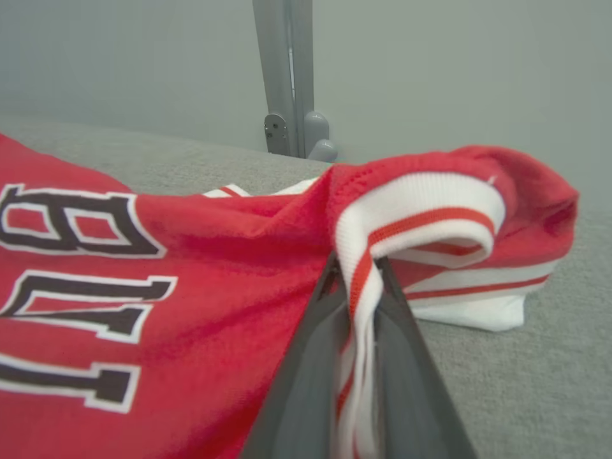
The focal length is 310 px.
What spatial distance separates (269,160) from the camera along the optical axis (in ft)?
0.68

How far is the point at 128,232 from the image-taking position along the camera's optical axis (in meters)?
0.13

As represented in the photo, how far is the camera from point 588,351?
0.10m

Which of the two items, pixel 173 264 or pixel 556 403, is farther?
pixel 173 264

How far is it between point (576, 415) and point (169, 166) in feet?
0.73

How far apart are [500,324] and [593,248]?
8.3cm

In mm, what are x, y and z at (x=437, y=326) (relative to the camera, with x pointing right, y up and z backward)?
(50, -37, -114)

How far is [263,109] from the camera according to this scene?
456mm

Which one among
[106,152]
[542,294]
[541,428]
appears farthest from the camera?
[106,152]

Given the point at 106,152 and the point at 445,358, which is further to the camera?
the point at 106,152

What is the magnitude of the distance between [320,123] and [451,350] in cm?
38.5

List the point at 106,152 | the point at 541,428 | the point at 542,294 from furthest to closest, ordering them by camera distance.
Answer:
1. the point at 106,152
2. the point at 542,294
3. the point at 541,428

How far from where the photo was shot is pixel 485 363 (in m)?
0.10

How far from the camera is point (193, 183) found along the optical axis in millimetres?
183

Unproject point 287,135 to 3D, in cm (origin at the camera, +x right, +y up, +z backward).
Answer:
(-2.6, 13.9, -47.0)

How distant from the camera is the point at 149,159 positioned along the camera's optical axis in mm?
204

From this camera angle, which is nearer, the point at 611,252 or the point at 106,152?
the point at 611,252

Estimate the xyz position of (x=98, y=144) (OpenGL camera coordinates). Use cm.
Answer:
(-13.6, 5.6, -22.1)

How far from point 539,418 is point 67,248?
0.18 meters

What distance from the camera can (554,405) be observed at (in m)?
0.09

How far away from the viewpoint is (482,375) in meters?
0.10

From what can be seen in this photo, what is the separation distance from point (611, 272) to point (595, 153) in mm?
265
